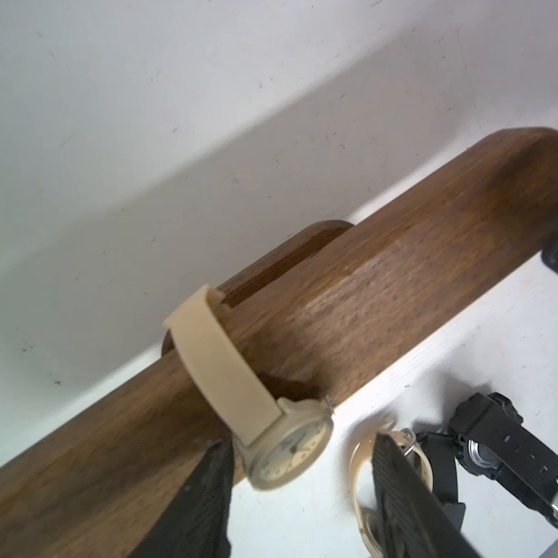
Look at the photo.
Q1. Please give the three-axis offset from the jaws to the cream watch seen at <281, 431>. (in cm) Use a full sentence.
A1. The hand-frame displacement from the fingertips to the cream watch seen at <281, 431> is 0.7cm left, 1.1cm up and 0.1cm back.

